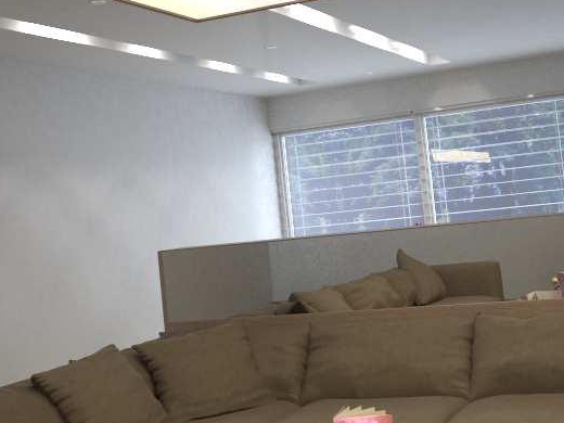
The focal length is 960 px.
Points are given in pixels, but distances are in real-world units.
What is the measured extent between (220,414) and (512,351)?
110 centimetres

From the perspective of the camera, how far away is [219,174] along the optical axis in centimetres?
1019

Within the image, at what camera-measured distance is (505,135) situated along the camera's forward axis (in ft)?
33.8

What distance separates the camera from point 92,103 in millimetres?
8325

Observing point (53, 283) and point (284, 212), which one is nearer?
point (53, 283)

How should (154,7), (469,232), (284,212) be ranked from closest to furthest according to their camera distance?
(154,7)
(469,232)
(284,212)

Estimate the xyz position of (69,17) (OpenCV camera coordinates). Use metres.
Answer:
(-1.35, -1.24, 6.18)

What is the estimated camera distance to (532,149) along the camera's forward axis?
10.2 meters

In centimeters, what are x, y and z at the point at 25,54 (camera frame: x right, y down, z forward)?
(-191, -118, 729)

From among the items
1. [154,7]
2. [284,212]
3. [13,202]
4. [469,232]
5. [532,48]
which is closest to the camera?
[154,7]

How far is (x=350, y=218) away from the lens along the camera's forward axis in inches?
438

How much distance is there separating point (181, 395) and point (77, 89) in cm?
504

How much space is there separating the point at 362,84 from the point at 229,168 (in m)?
1.83

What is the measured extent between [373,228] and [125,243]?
3.43 metres

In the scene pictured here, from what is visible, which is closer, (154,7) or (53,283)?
(154,7)

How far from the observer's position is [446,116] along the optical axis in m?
10.6

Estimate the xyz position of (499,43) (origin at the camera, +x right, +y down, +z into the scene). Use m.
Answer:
(2.04, -1.57, 8.83)

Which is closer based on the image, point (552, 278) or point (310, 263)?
point (552, 278)

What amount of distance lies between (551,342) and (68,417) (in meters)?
1.64

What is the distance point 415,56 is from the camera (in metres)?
9.41

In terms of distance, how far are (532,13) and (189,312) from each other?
439 centimetres

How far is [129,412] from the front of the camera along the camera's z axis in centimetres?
328

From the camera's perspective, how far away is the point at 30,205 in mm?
7526
